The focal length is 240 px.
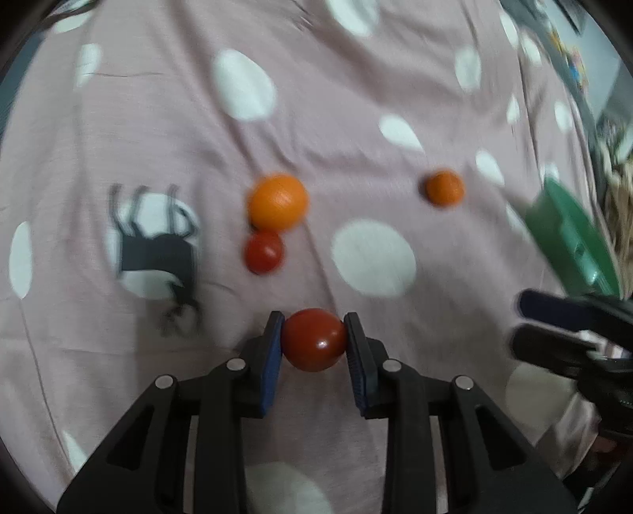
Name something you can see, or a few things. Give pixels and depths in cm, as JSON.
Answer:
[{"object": "smaller tomato", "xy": [264, 252], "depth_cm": 14.6}, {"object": "pink spotted bedspread", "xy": [356, 118], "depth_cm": 22.4}, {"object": "red tomato", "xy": [314, 339], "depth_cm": 9.6}, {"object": "large orange", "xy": [277, 201], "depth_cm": 15.0}]

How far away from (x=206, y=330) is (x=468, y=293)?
0.635ft

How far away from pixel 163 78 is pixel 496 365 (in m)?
0.338

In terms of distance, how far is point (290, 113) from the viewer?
184 millimetres

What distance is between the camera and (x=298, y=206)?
0.157 meters

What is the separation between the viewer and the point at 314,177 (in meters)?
0.204

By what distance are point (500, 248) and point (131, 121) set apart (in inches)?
13.24

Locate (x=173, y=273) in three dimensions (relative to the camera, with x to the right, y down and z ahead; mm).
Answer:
(-89, 9, 132)

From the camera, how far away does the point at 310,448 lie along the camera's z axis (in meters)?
0.093

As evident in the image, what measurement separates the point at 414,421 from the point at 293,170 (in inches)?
7.56

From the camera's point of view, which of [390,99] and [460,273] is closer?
[460,273]

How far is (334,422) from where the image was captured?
106 millimetres

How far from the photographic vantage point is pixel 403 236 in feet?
0.638

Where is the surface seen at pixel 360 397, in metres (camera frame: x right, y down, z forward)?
(0.014, 0.046, 0.069)

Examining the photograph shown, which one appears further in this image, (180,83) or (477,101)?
(477,101)

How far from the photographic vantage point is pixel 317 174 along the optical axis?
0.671 feet

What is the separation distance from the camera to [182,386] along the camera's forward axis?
0.065 metres
